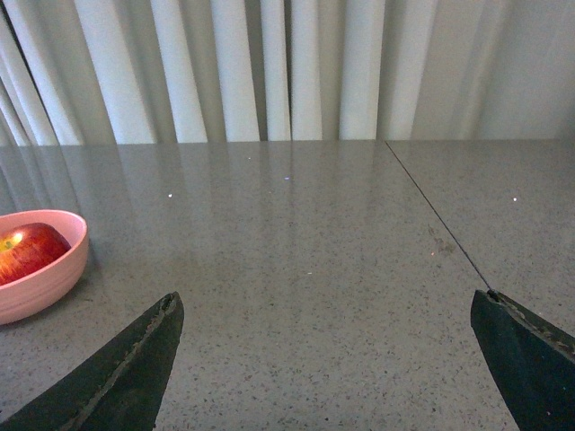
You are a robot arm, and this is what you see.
How far away does the bowl at column 40, row 273 sit from the point where this was shot? Use millimetres. Number only. Answer: 273
Tell me the distance from the viewpoint to the spot at pixel column 283, row 101. Use millimetres. Number only. Answer: 691
I'd like the distance from the camera to the spot at pixel column 299, row 63. Use millimetres. Number only. Answer: 655
Tell me the distance from the viewpoint to the spot at pixel column 277, row 235. Use millimetres. Number only. Answer: 420
200mm: is the spot at pixel column 489, row 223 farther than that from the camera? Write 1 for yes and 0 for no. Answer: 1
